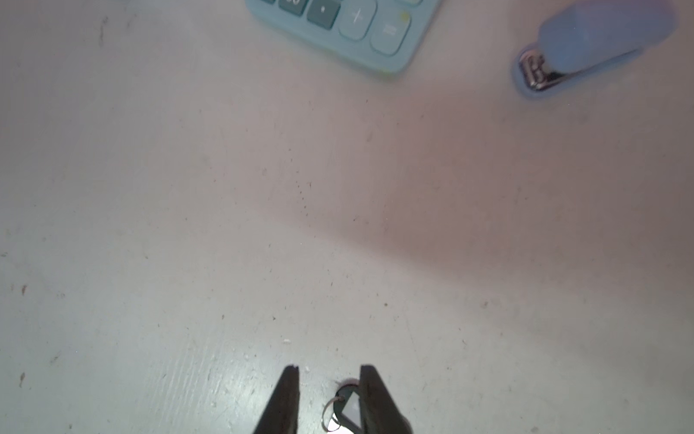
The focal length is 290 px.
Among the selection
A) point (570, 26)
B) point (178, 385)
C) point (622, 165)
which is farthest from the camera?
point (178, 385)

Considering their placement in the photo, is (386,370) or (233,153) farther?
(233,153)

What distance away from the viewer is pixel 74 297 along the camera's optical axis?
8.04 inches

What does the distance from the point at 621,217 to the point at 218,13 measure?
27.5cm

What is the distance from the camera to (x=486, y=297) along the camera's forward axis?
0.166m

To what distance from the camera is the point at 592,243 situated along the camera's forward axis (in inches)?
6.36

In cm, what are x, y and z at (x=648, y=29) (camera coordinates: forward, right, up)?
(14.4, 13.8, 8.1)

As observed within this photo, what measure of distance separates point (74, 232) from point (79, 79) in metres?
0.115

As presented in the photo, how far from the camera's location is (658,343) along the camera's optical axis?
0.155 m

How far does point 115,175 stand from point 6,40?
0.171m

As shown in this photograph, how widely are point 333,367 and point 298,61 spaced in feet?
0.603

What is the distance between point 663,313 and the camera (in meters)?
0.155

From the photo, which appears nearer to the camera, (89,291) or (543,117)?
(543,117)

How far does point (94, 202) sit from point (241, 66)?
14.8 centimetres

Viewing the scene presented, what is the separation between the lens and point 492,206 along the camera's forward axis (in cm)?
16.9

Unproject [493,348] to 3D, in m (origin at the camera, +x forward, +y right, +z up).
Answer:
(0.164, 0.080, -0.067)

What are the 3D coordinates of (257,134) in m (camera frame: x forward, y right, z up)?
(0.192, -0.061, 0.052)

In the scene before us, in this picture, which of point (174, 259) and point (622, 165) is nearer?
point (622, 165)

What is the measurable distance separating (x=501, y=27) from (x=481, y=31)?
0.035 feet

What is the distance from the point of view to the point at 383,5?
0.557 ft

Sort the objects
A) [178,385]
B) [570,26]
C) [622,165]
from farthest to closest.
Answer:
[178,385]
[622,165]
[570,26]

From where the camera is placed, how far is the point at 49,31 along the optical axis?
0.740ft

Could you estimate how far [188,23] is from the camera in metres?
0.206
